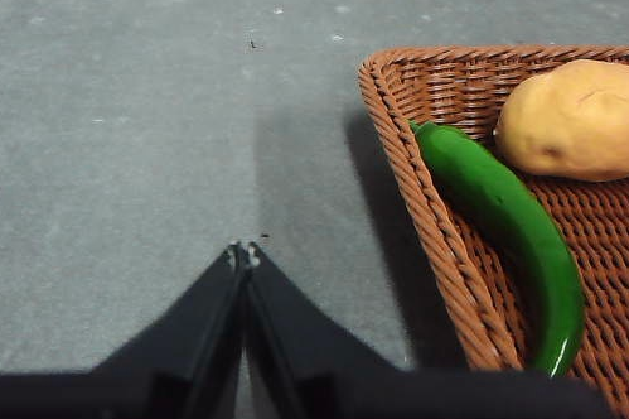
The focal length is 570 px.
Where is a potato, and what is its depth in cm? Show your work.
Position in the image: (571, 119)
Edges: (564, 63), (564, 177)
Size in the image = 177 - 63 = 114 px
Physical size ≈ 6.2 cm
Depth = focal length · physical size / size in the image = 570 · 6.2 / 114 = 31.0 cm
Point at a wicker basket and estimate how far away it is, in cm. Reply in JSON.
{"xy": [435, 208], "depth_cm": 23.6}
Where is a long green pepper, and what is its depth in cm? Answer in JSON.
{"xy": [503, 221], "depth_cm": 26.2}
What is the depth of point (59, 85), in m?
0.440
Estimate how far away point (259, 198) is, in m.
0.328
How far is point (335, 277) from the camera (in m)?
0.279
